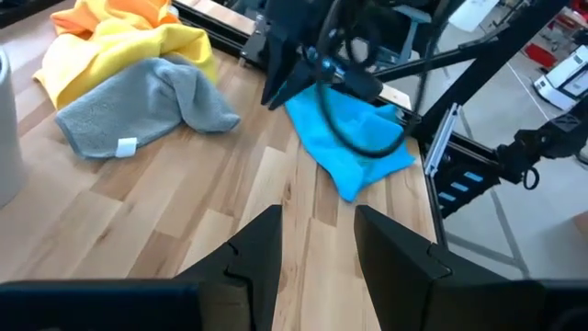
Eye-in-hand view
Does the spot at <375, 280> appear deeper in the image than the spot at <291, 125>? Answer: no
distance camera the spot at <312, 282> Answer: 14.1 inches
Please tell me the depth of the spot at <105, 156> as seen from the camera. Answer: 13.8 inches
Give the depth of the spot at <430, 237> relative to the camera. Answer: 19.1 inches
